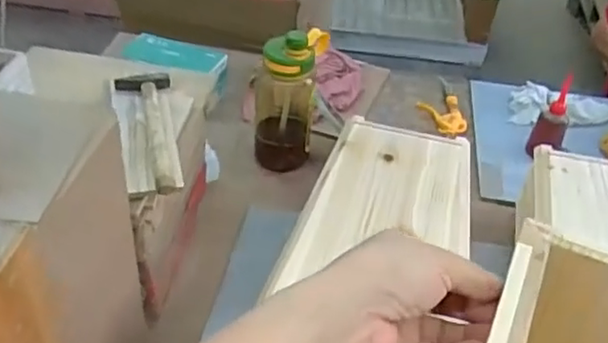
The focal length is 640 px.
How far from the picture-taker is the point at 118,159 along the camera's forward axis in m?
0.653

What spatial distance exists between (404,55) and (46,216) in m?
2.307

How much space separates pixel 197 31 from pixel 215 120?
1.193ft

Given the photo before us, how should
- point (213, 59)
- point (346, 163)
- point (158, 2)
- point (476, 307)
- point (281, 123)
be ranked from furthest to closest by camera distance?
point (158, 2) → point (213, 59) → point (281, 123) → point (346, 163) → point (476, 307)

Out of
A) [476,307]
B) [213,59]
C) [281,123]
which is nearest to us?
[476,307]

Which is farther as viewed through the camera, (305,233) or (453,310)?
(305,233)

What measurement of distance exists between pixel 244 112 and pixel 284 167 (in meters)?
0.216

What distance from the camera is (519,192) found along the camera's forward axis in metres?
1.110

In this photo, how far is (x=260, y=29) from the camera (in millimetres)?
1514

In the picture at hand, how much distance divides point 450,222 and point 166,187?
381 mm

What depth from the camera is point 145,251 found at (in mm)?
791

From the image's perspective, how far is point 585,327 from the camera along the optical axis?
0.412 metres

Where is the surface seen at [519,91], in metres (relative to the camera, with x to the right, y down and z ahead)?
(0.450, -0.167, 1.332)

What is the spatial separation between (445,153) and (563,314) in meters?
0.582

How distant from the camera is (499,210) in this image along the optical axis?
107.7 cm

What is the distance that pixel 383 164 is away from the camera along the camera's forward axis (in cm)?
94.1

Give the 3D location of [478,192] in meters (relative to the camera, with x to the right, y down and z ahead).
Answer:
(0.311, 0.038, 1.133)

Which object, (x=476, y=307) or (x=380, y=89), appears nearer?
(x=476, y=307)

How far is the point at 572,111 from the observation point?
127.3 centimetres

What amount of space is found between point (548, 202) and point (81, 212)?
64.1 centimetres

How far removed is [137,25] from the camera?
4.921ft

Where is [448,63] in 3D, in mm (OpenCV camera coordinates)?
(598, -448, 2639)

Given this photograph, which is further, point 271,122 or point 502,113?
point 502,113
